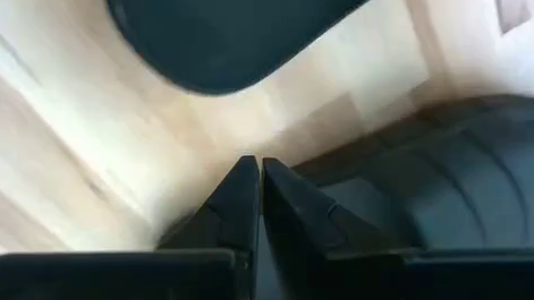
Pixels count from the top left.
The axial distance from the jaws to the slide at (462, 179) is 4.9 cm.
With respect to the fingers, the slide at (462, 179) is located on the right.
